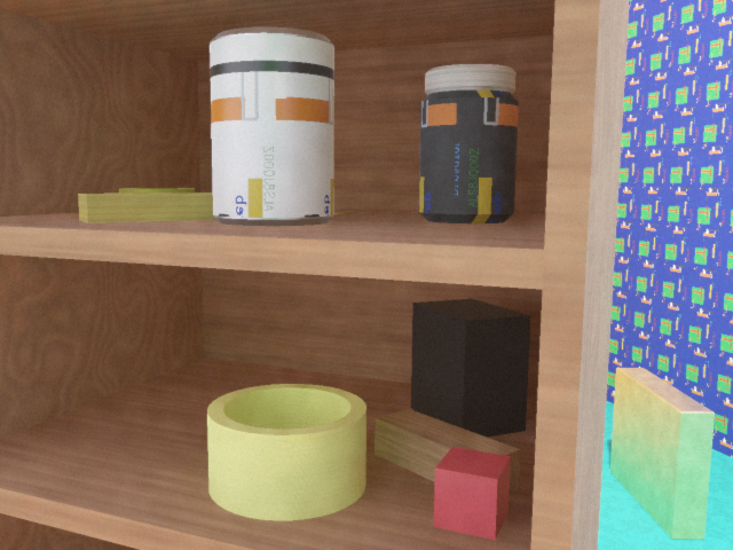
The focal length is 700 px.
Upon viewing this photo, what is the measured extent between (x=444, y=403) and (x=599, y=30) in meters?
0.313

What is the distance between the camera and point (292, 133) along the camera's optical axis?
1.288 feet

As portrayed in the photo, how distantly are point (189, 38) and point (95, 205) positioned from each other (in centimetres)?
21.4

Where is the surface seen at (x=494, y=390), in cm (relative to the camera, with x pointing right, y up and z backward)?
(9.1, -8.2, -50.2)

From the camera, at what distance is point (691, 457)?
2.214 meters

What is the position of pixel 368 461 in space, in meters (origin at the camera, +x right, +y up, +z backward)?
(0.001, -0.122, -0.458)

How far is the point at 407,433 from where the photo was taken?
1.455ft

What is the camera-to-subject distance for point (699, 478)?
7.297ft

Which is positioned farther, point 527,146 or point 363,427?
point 527,146

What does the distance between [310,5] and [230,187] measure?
0.145 m

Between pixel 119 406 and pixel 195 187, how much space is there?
230 millimetres

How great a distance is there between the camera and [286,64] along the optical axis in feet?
1.267

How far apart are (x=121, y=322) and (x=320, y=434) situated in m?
0.291

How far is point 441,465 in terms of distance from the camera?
0.371 m

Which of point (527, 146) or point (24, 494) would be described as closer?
point (24, 494)

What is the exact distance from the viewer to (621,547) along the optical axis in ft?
7.222

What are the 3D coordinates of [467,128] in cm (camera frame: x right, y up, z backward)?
(6.1, 8.8, -42.2)

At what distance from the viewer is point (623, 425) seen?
2634 mm

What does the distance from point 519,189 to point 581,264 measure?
0.316 m

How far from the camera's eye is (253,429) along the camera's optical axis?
14.88 inches
